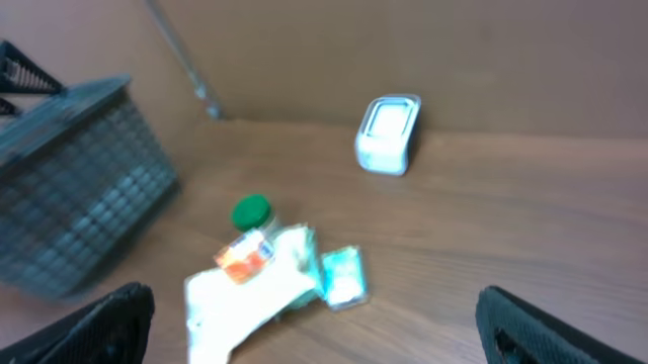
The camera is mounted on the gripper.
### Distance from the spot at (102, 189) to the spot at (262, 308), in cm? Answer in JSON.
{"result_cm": 42.4}

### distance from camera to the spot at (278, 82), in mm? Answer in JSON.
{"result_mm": 827}

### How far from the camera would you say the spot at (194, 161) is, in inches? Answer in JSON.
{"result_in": 35.5}

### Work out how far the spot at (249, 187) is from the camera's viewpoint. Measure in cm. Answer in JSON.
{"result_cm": 72.3}

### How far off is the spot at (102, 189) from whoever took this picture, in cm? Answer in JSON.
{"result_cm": 62.6}

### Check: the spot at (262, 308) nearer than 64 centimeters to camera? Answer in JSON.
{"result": true}

